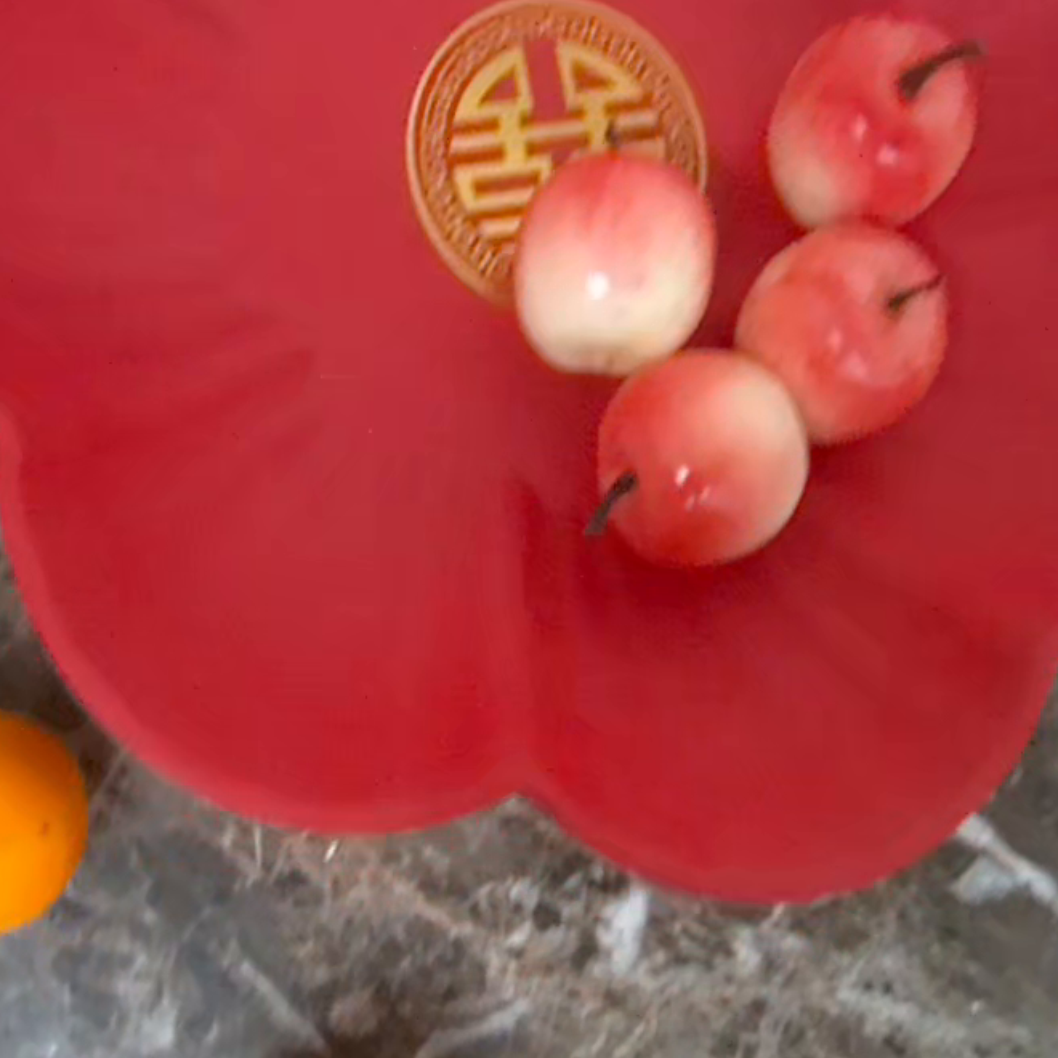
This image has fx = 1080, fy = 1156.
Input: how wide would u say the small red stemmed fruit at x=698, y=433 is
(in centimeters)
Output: Roughly 3.5 centimeters.
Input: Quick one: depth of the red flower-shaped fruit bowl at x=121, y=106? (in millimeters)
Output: Roughly 188 millimeters.
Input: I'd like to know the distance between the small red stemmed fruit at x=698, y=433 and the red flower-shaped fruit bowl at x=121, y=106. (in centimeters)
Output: Roughly 11.3 centimeters.
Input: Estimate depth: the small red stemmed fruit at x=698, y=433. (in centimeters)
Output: Roughly 17.9 centimeters.
